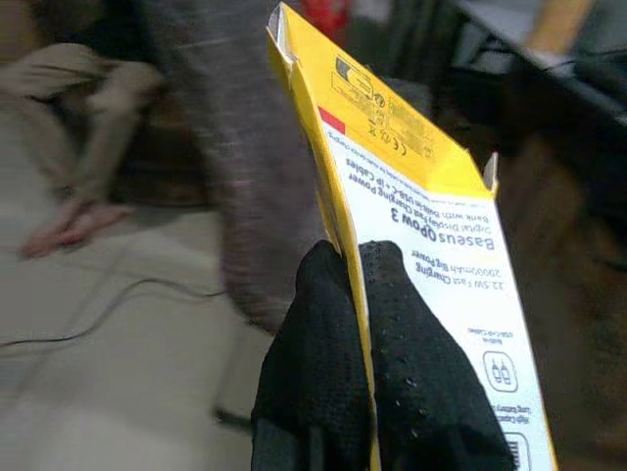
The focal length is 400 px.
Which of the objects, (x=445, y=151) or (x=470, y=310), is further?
(x=445, y=151)

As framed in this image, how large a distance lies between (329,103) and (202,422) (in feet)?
2.959

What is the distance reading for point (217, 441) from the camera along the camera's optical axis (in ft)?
2.739

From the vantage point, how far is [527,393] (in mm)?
112

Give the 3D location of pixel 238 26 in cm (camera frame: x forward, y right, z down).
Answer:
(48.8, -9.7, -25.9)

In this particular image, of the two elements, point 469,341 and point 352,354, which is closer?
point 352,354

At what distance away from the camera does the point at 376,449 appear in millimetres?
60

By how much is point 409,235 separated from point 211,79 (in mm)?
379

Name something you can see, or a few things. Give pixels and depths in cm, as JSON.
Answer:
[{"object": "yellow box", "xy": [431, 245], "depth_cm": 12.7}]

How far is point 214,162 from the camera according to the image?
0.476 metres

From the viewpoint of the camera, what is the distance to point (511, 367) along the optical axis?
11.5 centimetres

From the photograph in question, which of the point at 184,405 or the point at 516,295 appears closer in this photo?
the point at 516,295

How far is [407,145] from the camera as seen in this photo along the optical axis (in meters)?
0.140

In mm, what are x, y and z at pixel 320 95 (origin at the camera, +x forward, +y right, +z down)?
(112, 1, -39)

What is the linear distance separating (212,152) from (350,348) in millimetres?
441

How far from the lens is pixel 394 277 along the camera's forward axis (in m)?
0.075

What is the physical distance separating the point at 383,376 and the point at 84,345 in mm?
1081

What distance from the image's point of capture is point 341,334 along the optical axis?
65 mm
